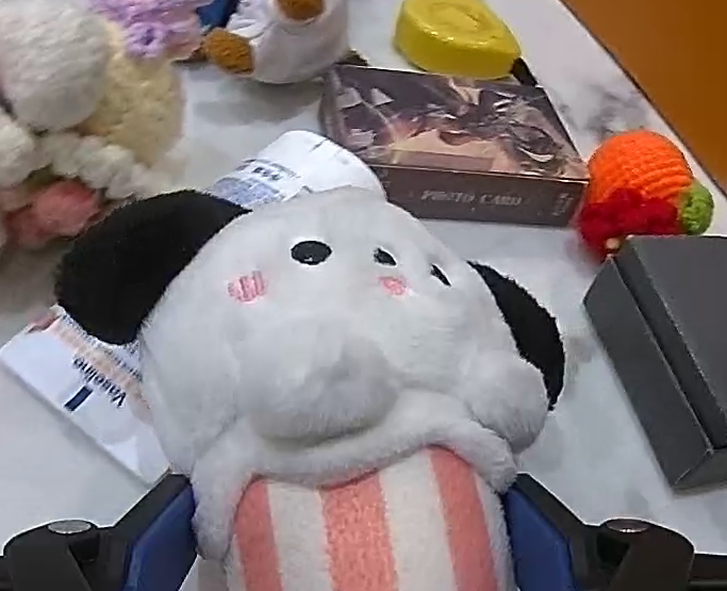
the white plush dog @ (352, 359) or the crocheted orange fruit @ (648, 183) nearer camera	the white plush dog
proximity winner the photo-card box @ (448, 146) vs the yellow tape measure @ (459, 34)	the photo-card box
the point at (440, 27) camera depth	0.306 meters
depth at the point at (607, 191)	0.241 meters
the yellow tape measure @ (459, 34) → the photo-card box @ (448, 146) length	0.086 meters
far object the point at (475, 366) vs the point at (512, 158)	the point at (512, 158)
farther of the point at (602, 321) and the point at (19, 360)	the point at (602, 321)
